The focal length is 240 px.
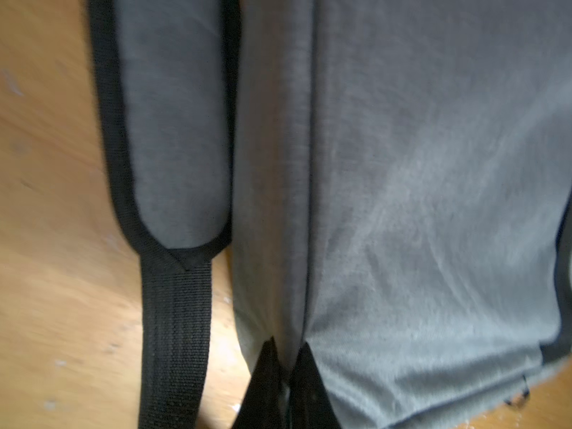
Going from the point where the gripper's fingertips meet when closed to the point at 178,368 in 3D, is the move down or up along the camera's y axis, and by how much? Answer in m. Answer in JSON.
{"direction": "down", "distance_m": 0.026}

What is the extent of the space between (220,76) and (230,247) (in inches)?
3.17

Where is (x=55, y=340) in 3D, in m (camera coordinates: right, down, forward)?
(-0.108, 0.055, 0.107)

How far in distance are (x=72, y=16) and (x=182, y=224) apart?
0.300ft

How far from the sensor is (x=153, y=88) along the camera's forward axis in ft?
0.347

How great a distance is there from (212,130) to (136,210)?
0.166 ft

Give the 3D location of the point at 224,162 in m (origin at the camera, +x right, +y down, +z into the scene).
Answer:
(-0.031, -0.024, 0.118)

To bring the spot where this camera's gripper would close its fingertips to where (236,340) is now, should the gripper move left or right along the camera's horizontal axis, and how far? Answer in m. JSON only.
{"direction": "left", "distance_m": 0.025}

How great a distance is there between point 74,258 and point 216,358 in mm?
89

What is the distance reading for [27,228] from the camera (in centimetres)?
9.8

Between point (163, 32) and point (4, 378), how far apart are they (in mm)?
162

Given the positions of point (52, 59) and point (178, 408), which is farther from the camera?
point (178, 408)

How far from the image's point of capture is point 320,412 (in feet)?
0.202

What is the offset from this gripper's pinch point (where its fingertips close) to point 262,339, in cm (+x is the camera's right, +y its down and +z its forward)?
(-0.7, 0.4, 1.7)

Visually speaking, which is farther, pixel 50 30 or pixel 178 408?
pixel 178 408

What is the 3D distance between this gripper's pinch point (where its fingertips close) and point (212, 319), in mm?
54

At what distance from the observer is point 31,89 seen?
9.3cm

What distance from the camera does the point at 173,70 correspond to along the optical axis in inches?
4.21

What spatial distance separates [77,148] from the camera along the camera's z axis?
0.101m

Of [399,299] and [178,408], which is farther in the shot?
[178,408]

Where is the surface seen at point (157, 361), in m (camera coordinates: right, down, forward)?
(-0.067, 0.072, 0.122)

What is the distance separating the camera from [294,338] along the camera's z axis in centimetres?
8.5

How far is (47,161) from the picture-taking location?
98mm

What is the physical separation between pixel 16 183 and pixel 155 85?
6.9 cm

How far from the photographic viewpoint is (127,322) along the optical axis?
118 mm
